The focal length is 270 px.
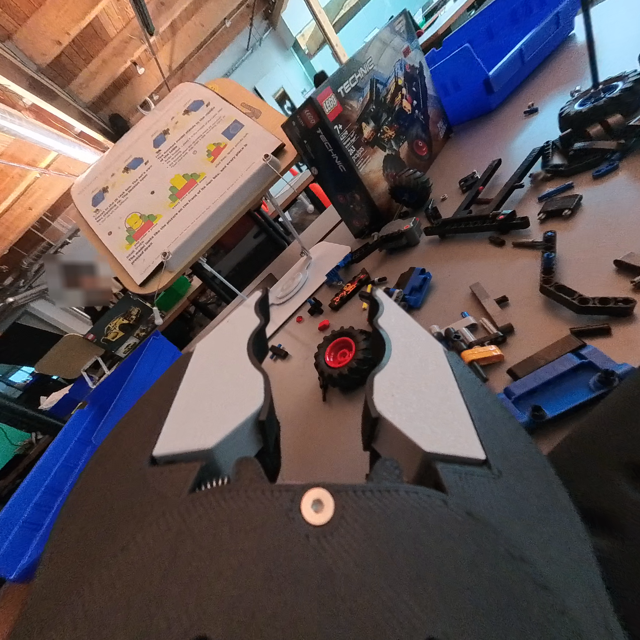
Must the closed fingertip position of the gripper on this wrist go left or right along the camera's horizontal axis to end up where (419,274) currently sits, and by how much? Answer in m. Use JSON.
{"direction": "right", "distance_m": 0.097}

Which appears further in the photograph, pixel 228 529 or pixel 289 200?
pixel 289 200

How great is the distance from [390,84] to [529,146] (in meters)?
0.208

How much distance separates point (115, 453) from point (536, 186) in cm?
35.5

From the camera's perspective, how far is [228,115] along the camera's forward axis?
0.405m

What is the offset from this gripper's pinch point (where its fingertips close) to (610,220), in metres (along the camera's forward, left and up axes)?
(0.035, -0.201, 0.054)

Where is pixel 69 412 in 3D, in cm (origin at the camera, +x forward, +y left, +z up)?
(179.3, 167.1, -62.0)

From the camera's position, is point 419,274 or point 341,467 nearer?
point 341,467

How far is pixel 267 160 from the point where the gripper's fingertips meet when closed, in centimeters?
30.0

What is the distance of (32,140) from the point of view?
9.760ft

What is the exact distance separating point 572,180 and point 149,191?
1.660ft

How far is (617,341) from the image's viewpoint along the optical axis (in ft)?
0.458

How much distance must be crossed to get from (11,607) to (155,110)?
732 millimetres

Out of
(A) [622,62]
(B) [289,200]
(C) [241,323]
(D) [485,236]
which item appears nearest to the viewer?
(C) [241,323]

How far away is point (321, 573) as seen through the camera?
0.042 m

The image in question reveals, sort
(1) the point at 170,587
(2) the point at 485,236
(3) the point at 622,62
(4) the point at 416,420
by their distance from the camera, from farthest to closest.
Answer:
(3) the point at 622,62 → (2) the point at 485,236 → (4) the point at 416,420 → (1) the point at 170,587

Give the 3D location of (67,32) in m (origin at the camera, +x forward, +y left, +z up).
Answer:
(3.030, 2.849, 3.244)

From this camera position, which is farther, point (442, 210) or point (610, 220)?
point (442, 210)

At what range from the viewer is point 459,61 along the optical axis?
1.311 ft

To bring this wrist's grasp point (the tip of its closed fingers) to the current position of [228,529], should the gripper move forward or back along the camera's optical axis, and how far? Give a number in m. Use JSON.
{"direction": "back", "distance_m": 0.105}

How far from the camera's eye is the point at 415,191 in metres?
0.350

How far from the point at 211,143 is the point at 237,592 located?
49.2 cm

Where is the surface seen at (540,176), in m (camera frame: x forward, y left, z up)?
(0.256, -0.210, 0.137)

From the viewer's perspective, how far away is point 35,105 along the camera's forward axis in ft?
10.583

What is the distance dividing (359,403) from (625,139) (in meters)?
0.298

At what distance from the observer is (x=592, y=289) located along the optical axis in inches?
6.46

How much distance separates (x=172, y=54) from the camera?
195.82 inches
